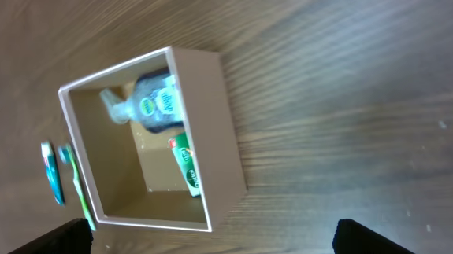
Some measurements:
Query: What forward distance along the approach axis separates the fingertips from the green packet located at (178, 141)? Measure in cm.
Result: 24.4 cm
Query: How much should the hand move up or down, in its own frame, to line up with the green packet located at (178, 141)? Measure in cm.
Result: 7.5 cm down
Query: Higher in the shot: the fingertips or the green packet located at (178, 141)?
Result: the green packet located at (178, 141)
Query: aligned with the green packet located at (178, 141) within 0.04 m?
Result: no
